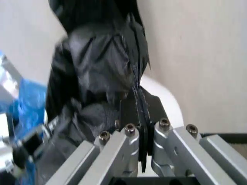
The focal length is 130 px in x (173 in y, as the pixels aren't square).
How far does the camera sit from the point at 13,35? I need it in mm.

521 mm

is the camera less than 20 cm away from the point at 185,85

no

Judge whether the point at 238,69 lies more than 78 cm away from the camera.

no

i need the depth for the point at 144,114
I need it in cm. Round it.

11 cm

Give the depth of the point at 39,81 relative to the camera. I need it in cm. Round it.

65 cm

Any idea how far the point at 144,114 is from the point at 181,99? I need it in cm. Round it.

45 cm

